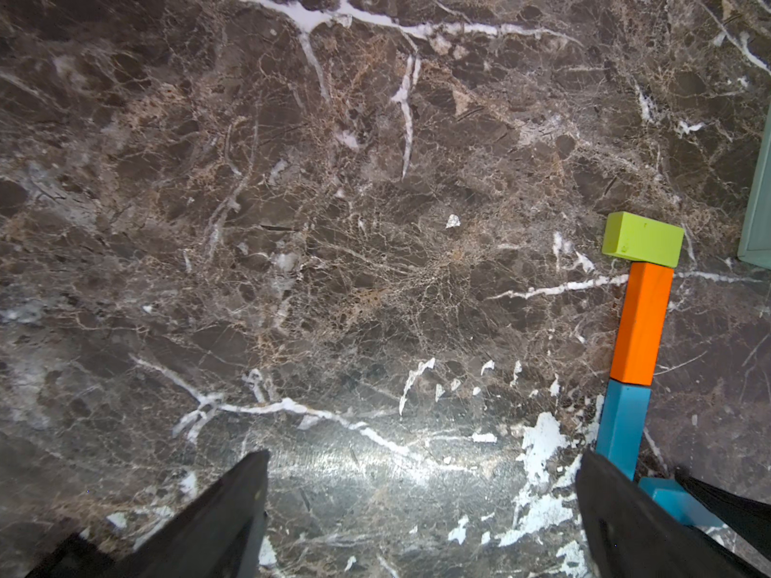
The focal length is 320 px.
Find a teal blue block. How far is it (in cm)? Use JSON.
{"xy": [628, 398], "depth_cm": 25.6}
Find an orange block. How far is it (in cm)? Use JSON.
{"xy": [650, 278], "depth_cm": 25.2}
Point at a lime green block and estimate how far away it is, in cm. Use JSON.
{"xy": [637, 237], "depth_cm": 24.6}
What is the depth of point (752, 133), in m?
0.285
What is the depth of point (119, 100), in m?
0.171
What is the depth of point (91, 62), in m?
0.167
